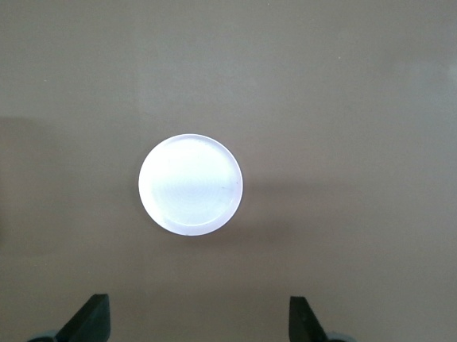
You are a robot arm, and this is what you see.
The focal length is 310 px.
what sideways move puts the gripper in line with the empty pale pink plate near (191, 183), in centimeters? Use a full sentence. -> With respect to the gripper tips, the lateral displacement of the empty pale pink plate near (191, 183) is 4.2 centimeters to the left.
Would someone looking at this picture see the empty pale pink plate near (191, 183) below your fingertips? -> No.
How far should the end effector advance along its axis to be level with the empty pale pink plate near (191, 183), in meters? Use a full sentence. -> Looking down the gripper's axis, the fingertips are behind the empty pale pink plate near (191, 183) by 0.405 meters.
